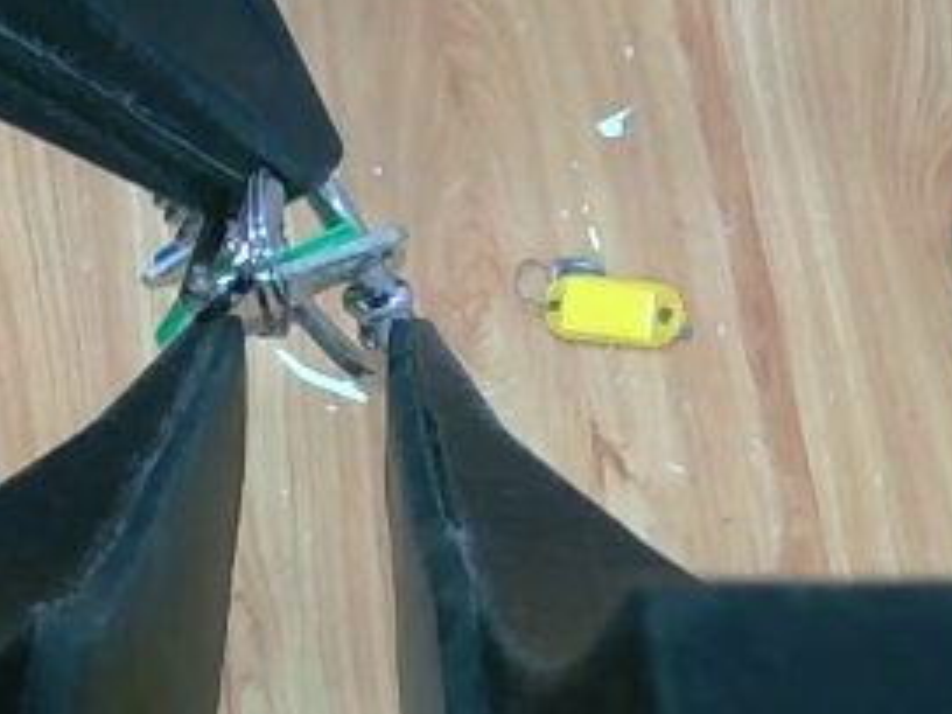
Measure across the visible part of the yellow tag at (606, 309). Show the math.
Actual size ≈ 4.9 cm
Opposite edges: (544, 309), (684, 309)
Size in the image = 684 − 544 = 140 px
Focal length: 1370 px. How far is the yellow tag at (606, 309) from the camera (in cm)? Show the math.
Distance = focal length × actual size ÷ size in the image = 1370 × 4.9 ÷ 140 = 48.0 cm
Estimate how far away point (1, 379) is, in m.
0.442
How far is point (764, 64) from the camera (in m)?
0.499
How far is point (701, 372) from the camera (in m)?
0.470
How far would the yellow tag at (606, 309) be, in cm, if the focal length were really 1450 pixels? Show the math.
Distance = focal length × actual size ÷ size in the image = 1450 × 4.9 ÷ 140 = 50.8 cm
